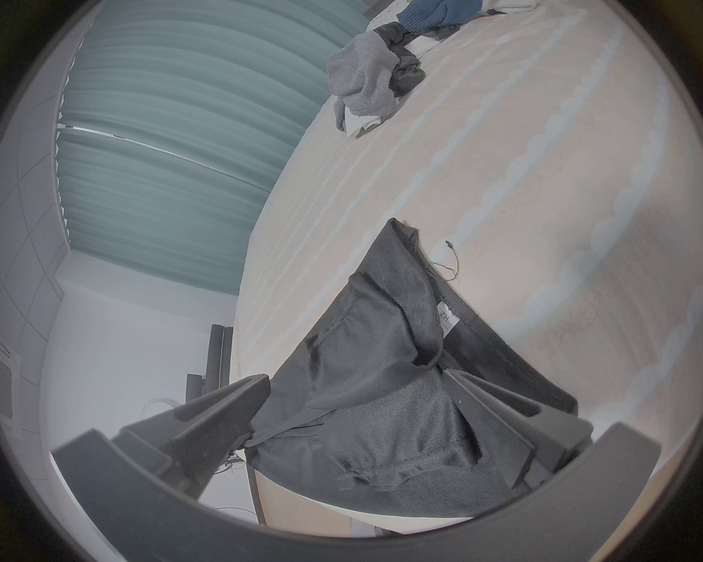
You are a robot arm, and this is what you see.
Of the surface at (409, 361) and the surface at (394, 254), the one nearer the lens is the surface at (409, 361).
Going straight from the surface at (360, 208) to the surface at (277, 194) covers 820 mm.
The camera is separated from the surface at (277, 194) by 876 mm.
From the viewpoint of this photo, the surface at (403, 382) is 122 mm away.
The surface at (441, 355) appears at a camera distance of 112 mm.
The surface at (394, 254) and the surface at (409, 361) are 86 mm apart.
